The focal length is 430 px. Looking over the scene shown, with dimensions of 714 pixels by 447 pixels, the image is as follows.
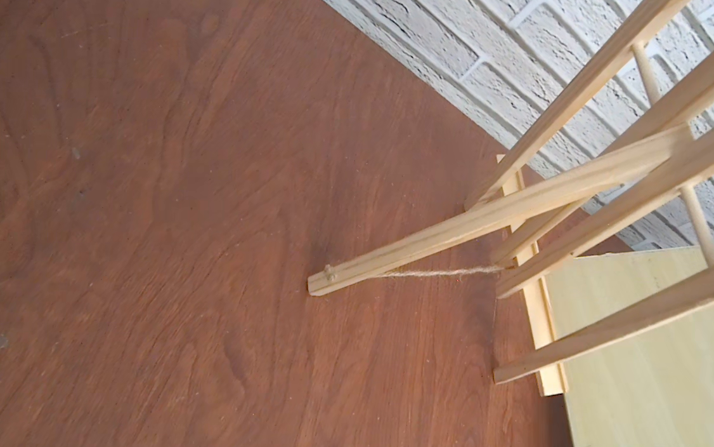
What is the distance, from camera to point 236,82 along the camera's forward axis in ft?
1.302

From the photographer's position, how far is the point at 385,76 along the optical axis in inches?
19.24

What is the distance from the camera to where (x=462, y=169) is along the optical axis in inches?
19.71

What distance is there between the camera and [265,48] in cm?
42.4

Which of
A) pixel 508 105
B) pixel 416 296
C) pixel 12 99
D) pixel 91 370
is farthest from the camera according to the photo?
pixel 508 105

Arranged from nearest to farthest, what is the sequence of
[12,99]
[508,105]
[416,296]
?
[12,99], [416,296], [508,105]

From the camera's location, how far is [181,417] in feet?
0.968

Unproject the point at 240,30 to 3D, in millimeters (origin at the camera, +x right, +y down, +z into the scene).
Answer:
(-100, -163, 418)

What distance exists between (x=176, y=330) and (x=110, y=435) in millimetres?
62

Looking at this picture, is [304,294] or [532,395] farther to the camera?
[532,395]

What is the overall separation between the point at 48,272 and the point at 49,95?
113 millimetres

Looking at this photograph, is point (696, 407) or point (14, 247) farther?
point (696, 407)

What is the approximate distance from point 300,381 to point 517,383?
0.765 ft

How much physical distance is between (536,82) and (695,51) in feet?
0.568

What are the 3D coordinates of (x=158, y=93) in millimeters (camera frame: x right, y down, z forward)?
(-145, -92, 362)

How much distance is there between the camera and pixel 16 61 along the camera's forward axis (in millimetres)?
328

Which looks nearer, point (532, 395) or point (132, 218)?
point (132, 218)

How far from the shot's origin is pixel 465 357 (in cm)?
40.7

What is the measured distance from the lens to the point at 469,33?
471mm

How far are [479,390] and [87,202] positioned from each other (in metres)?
0.344

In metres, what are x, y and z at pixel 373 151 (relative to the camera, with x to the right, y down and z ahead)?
(0.020, -0.068, 0.442)

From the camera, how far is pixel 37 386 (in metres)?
0.273

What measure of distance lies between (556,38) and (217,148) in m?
0.365
